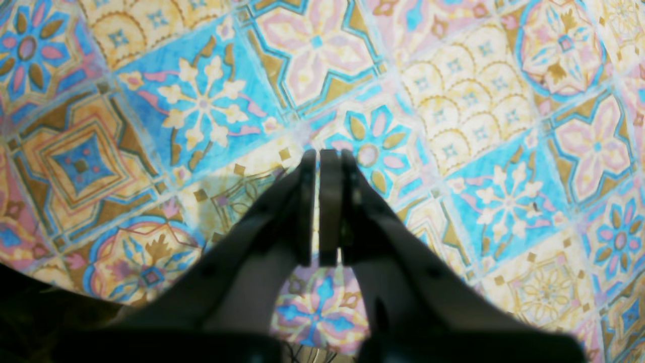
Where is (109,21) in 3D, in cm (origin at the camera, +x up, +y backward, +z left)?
(11.1, -18.3, 14.8)

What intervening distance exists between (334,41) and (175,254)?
7.66 inches

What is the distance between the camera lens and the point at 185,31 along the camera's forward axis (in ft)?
0.62

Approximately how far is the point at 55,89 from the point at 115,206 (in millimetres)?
88

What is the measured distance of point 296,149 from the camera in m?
0.20

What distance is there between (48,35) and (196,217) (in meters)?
0.16

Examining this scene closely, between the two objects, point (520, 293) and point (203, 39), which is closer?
point (203, 39)

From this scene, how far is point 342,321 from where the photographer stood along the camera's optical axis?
8.57 inches

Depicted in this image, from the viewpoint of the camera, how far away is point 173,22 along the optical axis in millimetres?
187

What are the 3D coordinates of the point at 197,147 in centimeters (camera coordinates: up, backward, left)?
(2.6, -19.6, 9.3)

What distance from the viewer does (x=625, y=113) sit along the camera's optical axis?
22.8 cm

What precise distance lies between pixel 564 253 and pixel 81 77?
401 mm

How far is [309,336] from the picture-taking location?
8.52 inches

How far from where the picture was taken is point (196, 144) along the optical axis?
0.641 ft

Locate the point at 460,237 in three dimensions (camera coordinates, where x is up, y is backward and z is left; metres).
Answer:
(-0.044, -0.223, -0.109)

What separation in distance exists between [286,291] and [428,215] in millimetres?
126

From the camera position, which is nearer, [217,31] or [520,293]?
[217,31]

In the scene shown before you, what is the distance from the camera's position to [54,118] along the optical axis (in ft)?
0.61

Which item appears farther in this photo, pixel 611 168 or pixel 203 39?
pixel 611 168

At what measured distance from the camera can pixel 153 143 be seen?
0.19 meters

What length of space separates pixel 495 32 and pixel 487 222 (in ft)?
0.49
